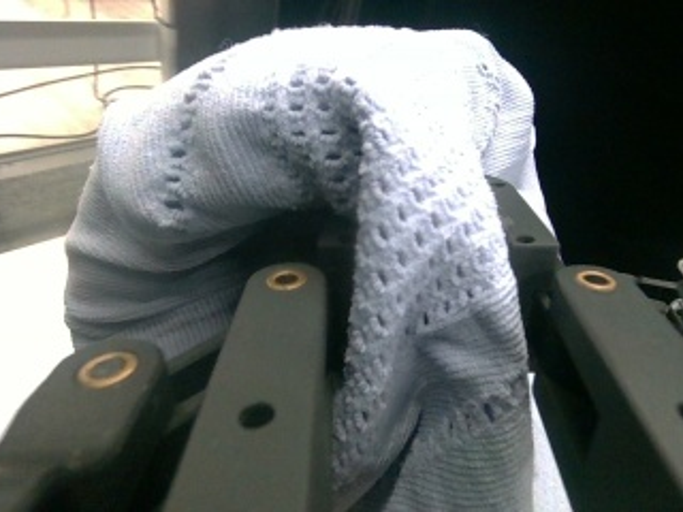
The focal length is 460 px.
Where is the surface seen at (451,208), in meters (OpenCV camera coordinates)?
(0.018, -0.008, 0.073)

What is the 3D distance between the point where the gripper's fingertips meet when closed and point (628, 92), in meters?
1.28

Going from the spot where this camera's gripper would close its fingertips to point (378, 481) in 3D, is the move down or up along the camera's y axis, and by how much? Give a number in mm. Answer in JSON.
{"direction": "down", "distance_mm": 48}

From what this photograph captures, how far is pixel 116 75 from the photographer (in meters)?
2.22

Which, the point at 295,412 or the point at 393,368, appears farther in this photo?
the point at 393,368

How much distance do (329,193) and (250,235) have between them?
2.6 cm

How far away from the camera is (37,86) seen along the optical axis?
2010 mm

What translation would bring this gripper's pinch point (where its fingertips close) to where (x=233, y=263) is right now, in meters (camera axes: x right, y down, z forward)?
(-0.039, 0.006, 0.001)

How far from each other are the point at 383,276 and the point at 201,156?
4.2cm

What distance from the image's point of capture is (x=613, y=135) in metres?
1.15

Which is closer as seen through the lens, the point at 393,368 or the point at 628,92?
the point at 393,368

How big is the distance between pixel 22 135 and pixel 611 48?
1898mm

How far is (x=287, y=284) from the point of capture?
0.08 m

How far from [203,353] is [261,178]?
32mm

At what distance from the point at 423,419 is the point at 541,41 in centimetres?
136.5

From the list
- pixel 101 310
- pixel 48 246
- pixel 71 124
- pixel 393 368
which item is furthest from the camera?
pixel 71 124

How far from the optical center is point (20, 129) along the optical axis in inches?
68.96

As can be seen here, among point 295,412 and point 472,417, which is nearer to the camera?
point 295,412

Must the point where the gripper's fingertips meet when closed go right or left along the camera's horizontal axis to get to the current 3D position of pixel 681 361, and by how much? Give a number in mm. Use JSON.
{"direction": "right", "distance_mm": 31}

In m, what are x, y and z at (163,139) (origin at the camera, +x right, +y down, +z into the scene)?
(-0.034, -0.022, 0.092)

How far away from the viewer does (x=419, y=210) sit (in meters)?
0.07

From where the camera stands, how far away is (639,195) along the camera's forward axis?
3.771 feet

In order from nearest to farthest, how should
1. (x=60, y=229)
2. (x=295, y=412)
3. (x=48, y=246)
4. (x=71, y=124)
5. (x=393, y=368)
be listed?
(x=295, y=412) < (x=393, y=368) < (x=48, y=246) < (x=60, y=229) < (x=71, y=124)

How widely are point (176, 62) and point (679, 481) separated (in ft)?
6.99

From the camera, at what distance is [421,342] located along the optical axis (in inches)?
3.11

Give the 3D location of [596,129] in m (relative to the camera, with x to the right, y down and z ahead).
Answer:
(0.678, -0.338, 1.169)

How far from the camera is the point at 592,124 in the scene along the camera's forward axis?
1.17 meters
